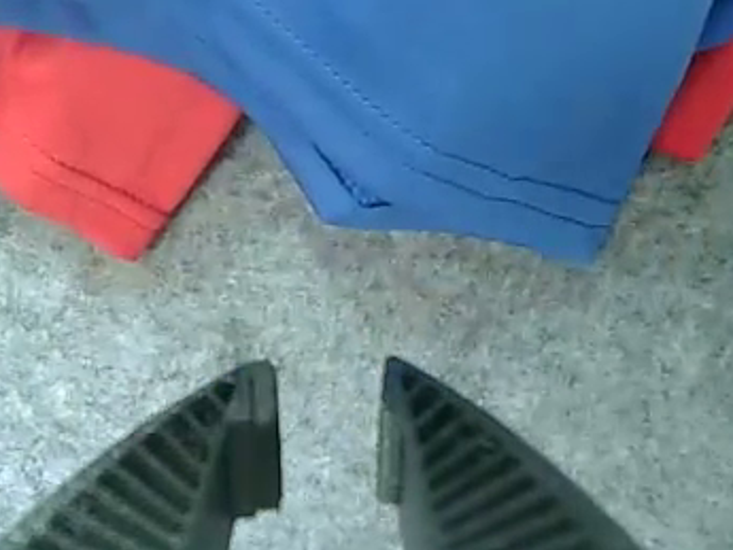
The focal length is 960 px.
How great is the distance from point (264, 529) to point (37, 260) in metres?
0.098

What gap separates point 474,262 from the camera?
25.0 centimetres

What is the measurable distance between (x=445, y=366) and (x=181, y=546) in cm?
16.3

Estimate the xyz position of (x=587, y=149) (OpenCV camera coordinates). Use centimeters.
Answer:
(4.7, -2.7, 20.5)

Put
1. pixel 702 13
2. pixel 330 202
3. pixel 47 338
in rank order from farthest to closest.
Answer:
pixel 47 338
pixel 330 202
pixel 702 13

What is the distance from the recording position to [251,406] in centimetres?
12.2

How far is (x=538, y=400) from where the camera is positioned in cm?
25.2

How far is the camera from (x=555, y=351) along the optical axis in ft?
0.820

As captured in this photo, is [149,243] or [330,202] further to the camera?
[149,243]

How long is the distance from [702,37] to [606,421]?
99 mm

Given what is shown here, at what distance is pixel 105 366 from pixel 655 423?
148 mm

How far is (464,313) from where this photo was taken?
9.91 inches

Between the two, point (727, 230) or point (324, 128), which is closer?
point (324, 128)

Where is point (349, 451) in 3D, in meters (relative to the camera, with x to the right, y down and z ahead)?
(-0.005, 0.047, 0.261)

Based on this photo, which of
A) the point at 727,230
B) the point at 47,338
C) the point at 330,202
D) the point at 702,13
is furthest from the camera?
the point at 47,338

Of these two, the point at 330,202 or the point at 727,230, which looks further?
the point at 727,230

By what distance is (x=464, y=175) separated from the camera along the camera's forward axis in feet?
0.648

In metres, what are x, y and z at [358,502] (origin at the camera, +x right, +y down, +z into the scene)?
(-0.002, 0.061, 0.262)

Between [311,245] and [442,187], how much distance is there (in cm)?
6.3

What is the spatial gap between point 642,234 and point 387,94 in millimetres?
91

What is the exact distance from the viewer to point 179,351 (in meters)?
0.263

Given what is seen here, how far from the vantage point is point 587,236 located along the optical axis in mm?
229

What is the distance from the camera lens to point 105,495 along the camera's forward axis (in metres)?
0.102
